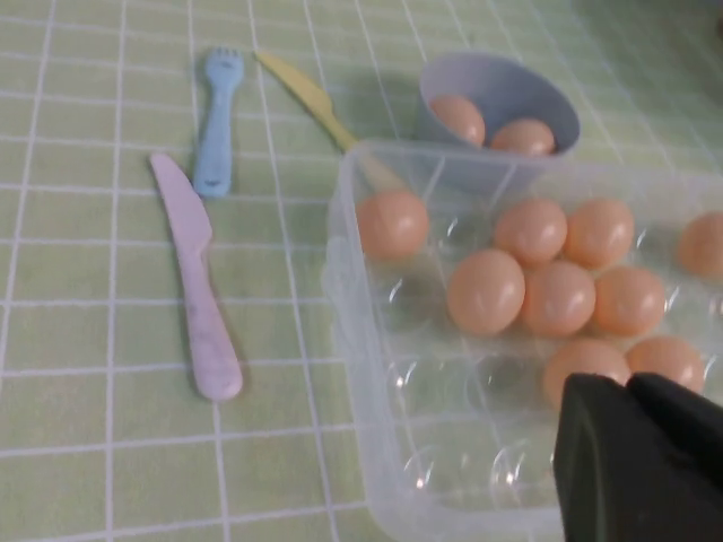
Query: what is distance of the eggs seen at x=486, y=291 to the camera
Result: 0.364 meters
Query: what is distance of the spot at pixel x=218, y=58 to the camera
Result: 0.488 meters
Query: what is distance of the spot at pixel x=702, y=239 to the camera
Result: 0.451 meters
